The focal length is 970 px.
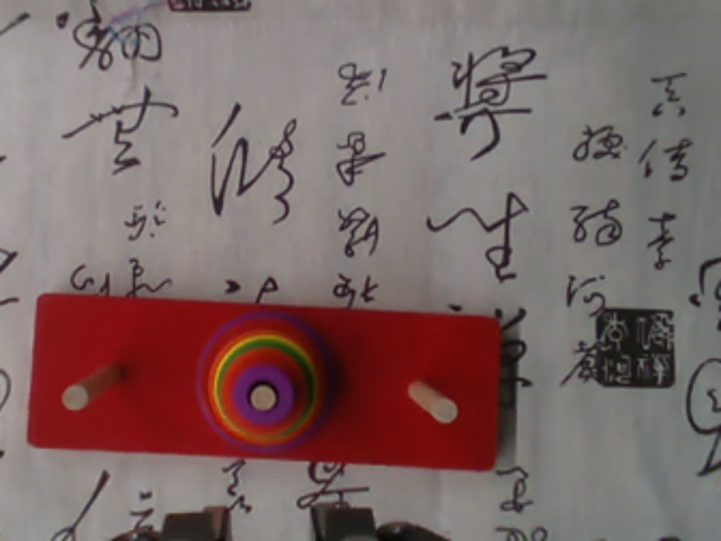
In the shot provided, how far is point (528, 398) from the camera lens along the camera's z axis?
0.37 meters

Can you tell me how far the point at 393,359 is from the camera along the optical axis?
13.93 inches

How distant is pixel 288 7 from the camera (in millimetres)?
367

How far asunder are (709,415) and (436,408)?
0.362ft

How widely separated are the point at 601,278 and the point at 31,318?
0.22 metres

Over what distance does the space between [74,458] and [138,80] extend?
0.14 metres

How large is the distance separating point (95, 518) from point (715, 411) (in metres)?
0.24

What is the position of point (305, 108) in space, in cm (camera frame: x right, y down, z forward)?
(-2.1, -6.2, 36.8)

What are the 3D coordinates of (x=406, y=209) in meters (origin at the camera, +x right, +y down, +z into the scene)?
(0.017, -0.023, 0.370)

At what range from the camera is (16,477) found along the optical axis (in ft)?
1.17

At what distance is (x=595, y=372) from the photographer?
374 mm

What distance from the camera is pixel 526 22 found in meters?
0.38

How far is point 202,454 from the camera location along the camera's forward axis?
349 mm

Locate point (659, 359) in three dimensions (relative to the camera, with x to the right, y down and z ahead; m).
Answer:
(0.112, 0.033, 0.376)

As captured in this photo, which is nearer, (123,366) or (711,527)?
(123,366)

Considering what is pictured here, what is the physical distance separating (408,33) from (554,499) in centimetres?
18.4

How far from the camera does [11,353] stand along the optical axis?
0.36 metres

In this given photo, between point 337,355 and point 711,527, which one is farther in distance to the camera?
point 711,527

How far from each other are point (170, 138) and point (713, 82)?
0.683ft

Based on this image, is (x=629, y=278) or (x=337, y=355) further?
(x=629, y=278)

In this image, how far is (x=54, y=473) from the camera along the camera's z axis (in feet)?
1.17
